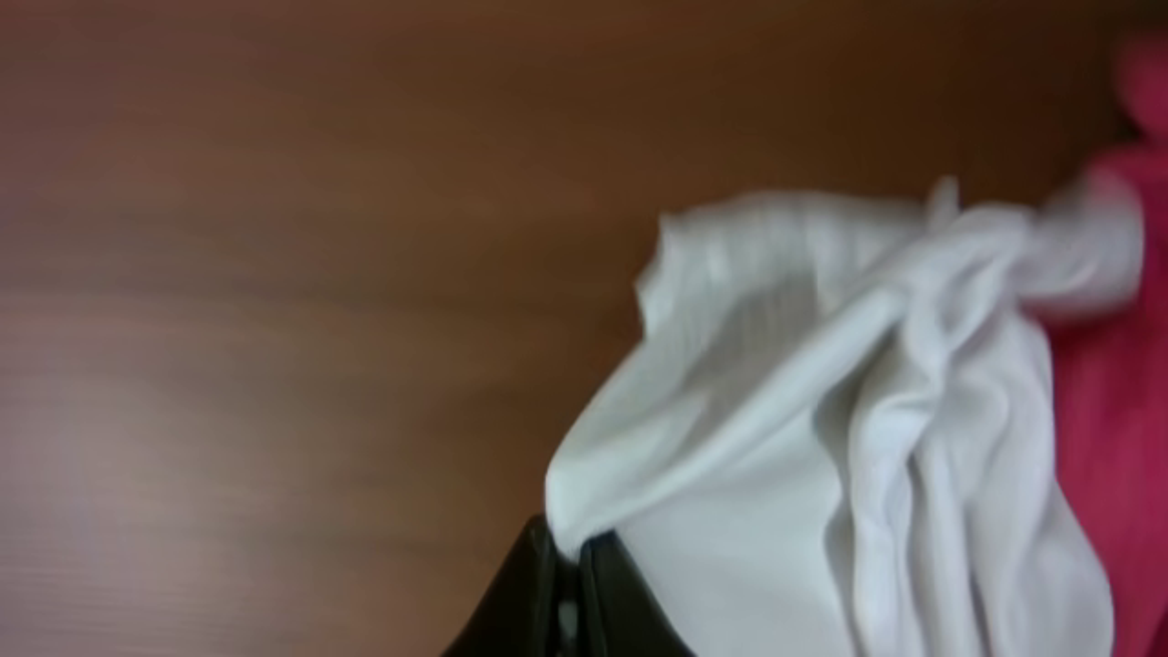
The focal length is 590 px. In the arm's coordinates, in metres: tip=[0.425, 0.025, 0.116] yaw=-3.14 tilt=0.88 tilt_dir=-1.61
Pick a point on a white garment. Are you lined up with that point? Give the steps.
White garment: pixel (805, 453)
Going straight down, the gripper lands at: (561, 581)
Gap right in the picture ≈ 0.092 m
Gap up in the picture ≈ 0.044 m
Picture right, in the arm's axes = (cos(yaw), sin(yaw)) = (cos(-3.14), sin(-3.14)) = (-1.000, -0.002)
Picture up, in the arm's axes = (-sin(yaw), cos(yaw)) = (0.002, -1.000)
Move = gap right · picture right + gap up · picture up = 0.092 · (-1.000, -0.002) + 0.044 · (0.002, -1.000) = (-0.092, -0.044) m
New position = tip + move = (0.425, 0.025) + (-0.092, -0.044) = (0.333, -0.019) m
Distance to move = √((-0.092)² + (-0.044)²) = 0.102 m
Lined up (within 0.02 m)? 0.102 ≥ 0.02, so no
